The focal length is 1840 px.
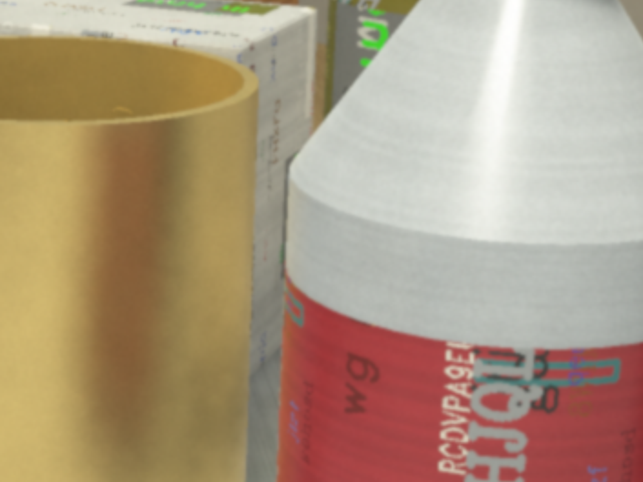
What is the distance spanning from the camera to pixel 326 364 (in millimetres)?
279

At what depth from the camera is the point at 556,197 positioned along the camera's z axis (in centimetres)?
26.1

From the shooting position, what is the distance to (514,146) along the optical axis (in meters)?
0.26

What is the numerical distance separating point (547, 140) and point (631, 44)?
0.02m

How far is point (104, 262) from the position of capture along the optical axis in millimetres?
355

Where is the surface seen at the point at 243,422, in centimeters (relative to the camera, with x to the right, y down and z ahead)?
(-1.7, 4.0, 40.2)

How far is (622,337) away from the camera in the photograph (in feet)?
0.87

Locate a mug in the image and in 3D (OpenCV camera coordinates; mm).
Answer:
(44, 315), at (-54, 14, 356)

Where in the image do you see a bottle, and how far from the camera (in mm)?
(500, 322), 263 mm

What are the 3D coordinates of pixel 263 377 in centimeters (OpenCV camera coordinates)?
(-1.6, 3.8, 50.5)

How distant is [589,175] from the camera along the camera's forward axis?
26.3cm

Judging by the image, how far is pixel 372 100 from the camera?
10.93 inches

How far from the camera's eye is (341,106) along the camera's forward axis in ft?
0.94
